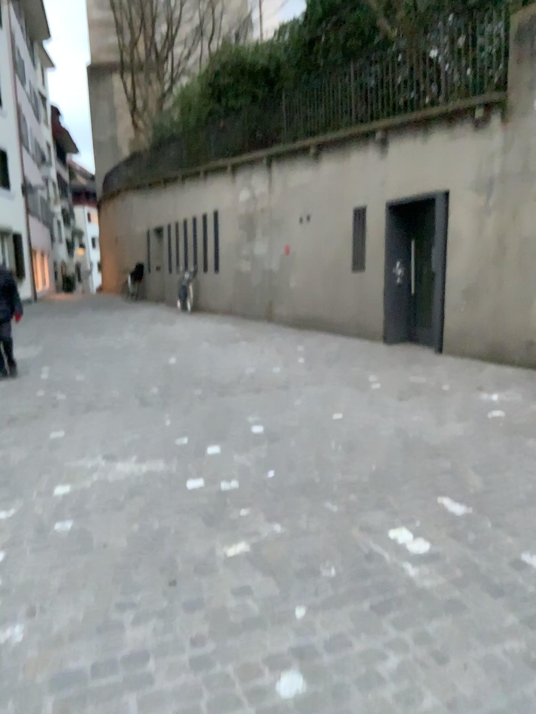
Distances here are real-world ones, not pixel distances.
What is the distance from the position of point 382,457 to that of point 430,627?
1.80 meters

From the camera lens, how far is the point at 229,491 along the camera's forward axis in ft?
11.2

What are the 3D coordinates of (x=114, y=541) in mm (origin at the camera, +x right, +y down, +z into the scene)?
(-735, 927, 2877)

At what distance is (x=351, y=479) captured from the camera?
346cm

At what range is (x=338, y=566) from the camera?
2.48 meters

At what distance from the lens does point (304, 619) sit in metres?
2.12

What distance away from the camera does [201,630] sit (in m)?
2.09

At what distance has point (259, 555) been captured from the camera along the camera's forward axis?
2.63m

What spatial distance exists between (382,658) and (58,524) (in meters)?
1.92

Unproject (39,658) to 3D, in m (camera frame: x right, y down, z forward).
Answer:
(-0.77, 1.04, 2.01)

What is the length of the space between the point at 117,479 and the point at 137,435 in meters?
0.94

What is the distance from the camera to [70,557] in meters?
2.74

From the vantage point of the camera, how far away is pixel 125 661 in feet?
6.40

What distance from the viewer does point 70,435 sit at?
15.6ft

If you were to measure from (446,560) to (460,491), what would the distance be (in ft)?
2.55

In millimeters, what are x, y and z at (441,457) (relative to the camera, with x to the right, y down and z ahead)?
(1087, 676, 3717)

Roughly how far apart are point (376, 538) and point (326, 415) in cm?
208
